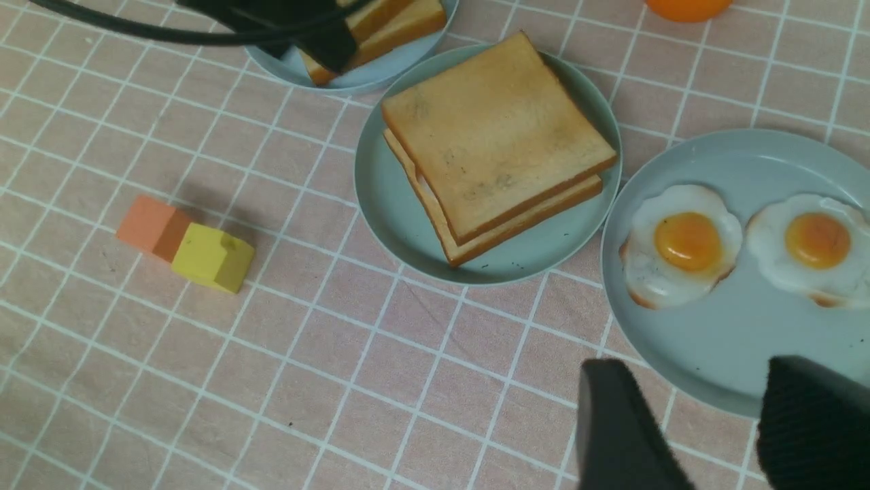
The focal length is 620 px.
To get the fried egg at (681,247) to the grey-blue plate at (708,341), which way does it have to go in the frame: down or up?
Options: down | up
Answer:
down
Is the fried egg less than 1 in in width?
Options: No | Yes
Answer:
No
